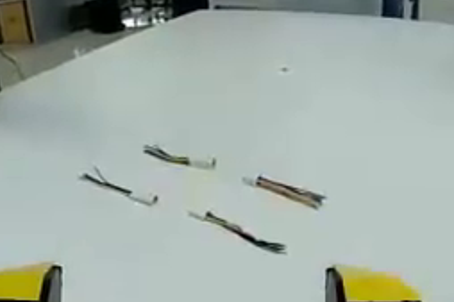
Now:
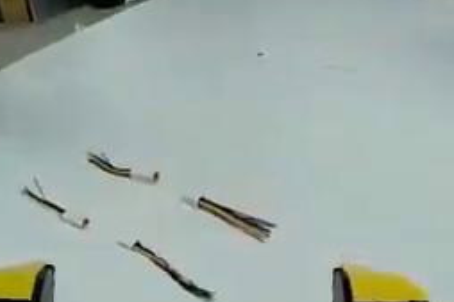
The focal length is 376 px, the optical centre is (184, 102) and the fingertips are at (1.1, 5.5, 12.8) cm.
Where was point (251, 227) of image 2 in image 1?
[308, 199]
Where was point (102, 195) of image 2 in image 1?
[165, 178]
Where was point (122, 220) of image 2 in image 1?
[189, 197]
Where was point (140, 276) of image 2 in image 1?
[210, 239]
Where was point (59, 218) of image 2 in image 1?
[127, 198]
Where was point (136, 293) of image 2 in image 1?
[206, 254]
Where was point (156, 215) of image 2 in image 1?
[220, 192]
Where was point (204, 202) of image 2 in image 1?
[262, 181]
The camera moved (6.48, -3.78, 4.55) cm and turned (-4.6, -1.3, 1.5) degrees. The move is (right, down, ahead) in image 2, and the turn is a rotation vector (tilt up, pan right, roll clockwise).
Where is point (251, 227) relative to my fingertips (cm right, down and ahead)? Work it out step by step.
In image 1: (308, 199)
Lens distortion: too large to triangulate
Depth by eye ~ 27.3 cm
Right of the camera ~ 5.1 cm
Down from the camera ~ 9.6 cm
From the fingertips = (right, down, depth) - fingertips = (5.1, 9.6, 27.3) - (1.1, 5.5, 12.8) = (4.0, 4.1, 14.5) cm
Between the fingers? no
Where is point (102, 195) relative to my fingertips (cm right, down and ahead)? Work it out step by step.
In image 1: (165, 178)
Lens distortion: small
With the camera's turn undone = (165, 178) rotated by (4.6, 1.3, -1.5) degrees = (175, 147)
Shift in x = 175 - 102 = 73 px
Pixels from centre = 175 - 184 = -9 px
Depth = (focal length * move right - pixels from centre * move ahead) / shift = (376 * 6.48 - (-9) * 4.55) / 73 = (2436.48 - (-40.95)) / 73 = 2477.43 / 73 = 33.9 cm
Right of the camera ~ -7.7 cm
Down from the camera ~ 8.7 cm
From the fingertips = (right, down, depth) - fingertips = (-7.7, 8.7, 33.9) - (1.1, 5.5, 12.8) = (-8.8, 3.2, 21.1) cm
Between the fingers? no
